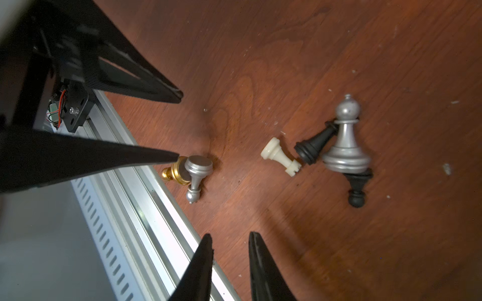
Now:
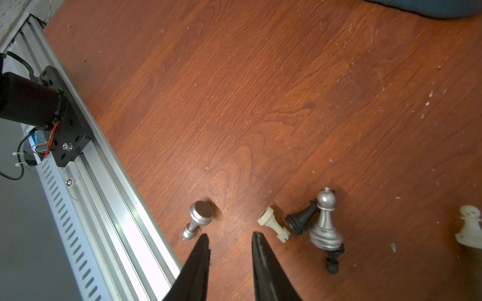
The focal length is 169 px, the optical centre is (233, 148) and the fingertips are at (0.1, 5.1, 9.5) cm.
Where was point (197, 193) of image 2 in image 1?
[196, 138]
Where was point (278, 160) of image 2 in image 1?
[285, 85]
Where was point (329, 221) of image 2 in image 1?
[351, 138]
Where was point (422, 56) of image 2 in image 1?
out of view
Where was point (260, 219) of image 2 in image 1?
[263, 151]
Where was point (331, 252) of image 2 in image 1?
[355, 178]
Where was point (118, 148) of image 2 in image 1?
[119, 106]
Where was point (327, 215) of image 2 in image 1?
[348, 130]
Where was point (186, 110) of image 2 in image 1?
[180, 52]
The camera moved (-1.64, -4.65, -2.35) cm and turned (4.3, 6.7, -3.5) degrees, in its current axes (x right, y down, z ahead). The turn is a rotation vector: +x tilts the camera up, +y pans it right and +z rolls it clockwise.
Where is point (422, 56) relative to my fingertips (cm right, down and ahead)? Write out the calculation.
In image 1: out of view, so can't triangulate
Depth: about 14.8 cm
Right of the camera: about 16.6 cm
Down from the camera: about -7.6 cm
Offset = (right, down, depth) - fingertips = (16.6, -7.6, 14.8) - (0.1, 5.1, 9.5) = (16.5, -12.7, 5.3) cm
Between the fingers? no
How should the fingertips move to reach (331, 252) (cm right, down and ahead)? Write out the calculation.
In image 1: (355, 178)
Lens distortion: small, but non-square pixels can throw off triangulation
Depth: about 13.2 cm
Right of the camera: about 7.7 cm
Down from the camera: about 7.6 cm
Offset = (right, down, depth) - fingertips = (7.7, 7.6, 13.2) - (0.1, 5.1, 9.5) = (7.6, 2.5, 3.7) cm
Between the fingers? no
